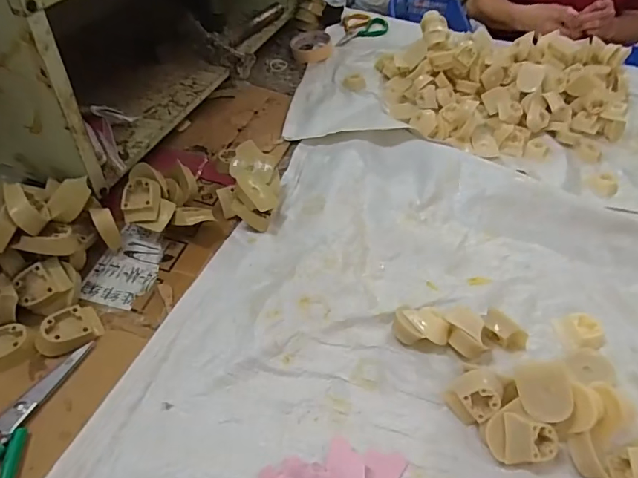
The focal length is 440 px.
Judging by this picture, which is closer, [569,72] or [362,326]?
[362,326]

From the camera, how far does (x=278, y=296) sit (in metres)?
0.471

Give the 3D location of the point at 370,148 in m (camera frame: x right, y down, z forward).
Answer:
(0.079, -0.138, 0.673)

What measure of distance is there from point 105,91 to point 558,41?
29.73 inches

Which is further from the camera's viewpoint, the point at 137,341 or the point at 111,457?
the point at 137,341

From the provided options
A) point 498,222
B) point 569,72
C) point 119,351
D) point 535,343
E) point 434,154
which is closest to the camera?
point 119,351

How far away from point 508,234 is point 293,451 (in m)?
0.379

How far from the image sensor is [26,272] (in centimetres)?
44.4

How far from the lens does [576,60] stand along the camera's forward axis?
79.5cm

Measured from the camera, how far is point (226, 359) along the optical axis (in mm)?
437

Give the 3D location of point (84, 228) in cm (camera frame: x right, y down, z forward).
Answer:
(-25.7, -1.2, 48.3)

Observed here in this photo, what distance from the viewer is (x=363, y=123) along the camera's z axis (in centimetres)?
68.8

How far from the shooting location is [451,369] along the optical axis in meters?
0.437

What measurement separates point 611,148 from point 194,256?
2.340 ft

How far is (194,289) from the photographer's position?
0.486 metres

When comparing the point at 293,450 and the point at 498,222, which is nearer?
the point at 293,450

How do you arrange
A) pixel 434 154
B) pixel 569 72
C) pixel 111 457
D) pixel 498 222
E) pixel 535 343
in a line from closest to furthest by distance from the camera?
pixel 111 457 < pixel 535 343 < pixel 498 222 < pixel 434 154 < pixel 569 72

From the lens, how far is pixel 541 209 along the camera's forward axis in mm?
576

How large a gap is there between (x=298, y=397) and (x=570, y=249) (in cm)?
39.6

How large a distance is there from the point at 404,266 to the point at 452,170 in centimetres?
17.3

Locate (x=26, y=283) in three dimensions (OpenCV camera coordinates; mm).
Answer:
(-294, 45, 444)

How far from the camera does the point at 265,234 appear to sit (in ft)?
1.814

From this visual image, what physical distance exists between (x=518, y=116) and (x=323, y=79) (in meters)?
0.354
